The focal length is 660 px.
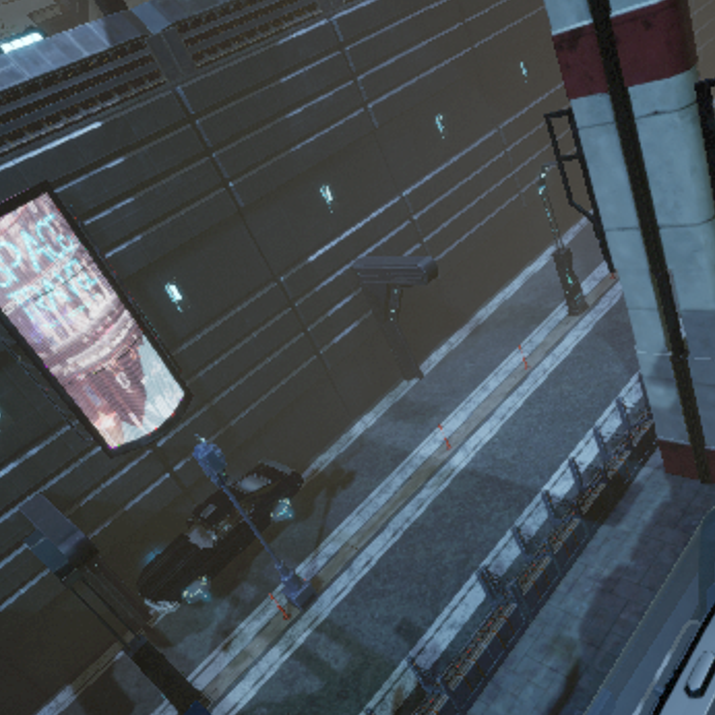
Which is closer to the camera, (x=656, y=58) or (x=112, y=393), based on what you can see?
(x=656, y=58)

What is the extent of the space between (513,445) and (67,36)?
16095mm

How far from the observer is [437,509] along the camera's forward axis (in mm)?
17991

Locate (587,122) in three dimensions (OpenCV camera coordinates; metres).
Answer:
(4.14, -4.16, 11.55)

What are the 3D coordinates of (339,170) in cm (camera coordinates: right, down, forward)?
(-46, -623, 2261)

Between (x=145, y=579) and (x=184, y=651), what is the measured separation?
7.39 ft

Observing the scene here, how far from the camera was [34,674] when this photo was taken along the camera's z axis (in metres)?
18.3

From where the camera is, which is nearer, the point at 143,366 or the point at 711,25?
the point at 143,366

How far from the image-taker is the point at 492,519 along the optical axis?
16688 mm

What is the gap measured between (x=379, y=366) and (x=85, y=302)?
10.2 metres

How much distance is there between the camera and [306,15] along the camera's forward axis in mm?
21639

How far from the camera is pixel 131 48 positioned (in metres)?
18.6

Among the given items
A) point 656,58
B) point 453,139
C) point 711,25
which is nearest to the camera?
point 656,58

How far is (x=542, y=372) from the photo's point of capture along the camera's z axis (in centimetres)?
2134

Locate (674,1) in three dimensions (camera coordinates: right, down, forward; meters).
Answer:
(4.74, -5.28, 9.58)

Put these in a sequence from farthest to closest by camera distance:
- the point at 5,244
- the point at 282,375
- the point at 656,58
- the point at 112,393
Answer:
the point at 282,375 > the point at 112,393 > the point at 5,244 > the point at 656,58

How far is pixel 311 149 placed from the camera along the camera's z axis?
21.6 metres

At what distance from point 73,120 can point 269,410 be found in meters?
9.59

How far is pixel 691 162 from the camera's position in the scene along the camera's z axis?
34.8 ft

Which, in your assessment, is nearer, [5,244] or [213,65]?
[5,244]

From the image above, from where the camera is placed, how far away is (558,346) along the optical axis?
22.3 metres

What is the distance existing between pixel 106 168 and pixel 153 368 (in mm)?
5392

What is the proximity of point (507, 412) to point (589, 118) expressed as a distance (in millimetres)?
10716
